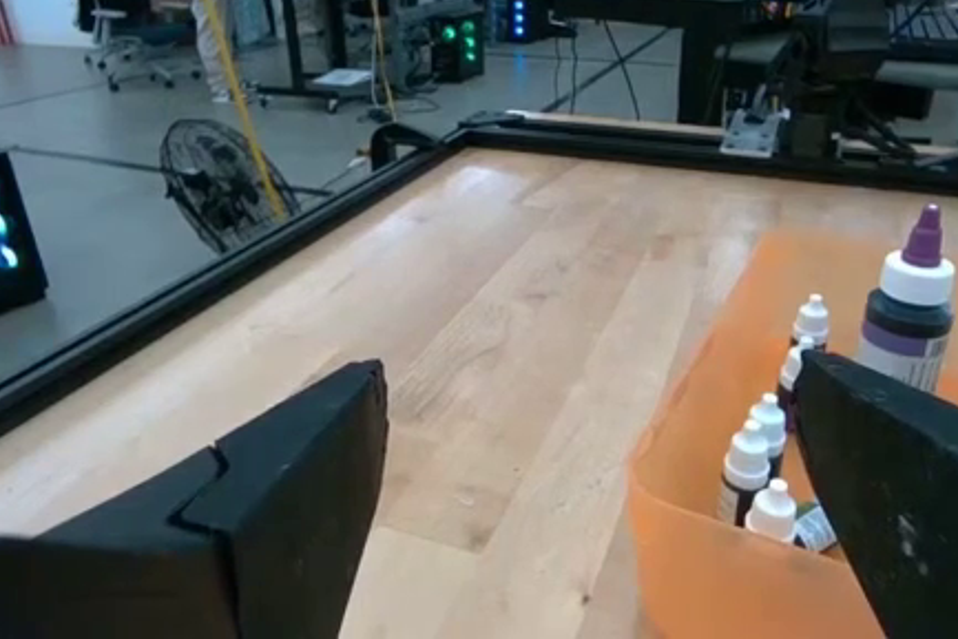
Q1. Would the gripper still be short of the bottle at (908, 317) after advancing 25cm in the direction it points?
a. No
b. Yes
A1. a

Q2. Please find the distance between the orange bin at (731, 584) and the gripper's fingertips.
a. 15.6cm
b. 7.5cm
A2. a

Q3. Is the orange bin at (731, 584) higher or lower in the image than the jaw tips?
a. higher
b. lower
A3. b

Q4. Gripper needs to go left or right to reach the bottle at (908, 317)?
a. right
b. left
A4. a

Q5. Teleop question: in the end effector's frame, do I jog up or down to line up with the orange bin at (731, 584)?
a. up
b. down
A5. b

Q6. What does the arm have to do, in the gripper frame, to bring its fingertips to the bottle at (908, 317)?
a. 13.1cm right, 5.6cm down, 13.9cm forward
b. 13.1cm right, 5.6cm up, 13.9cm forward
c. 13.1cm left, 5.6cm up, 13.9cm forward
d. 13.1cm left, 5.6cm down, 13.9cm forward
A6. a

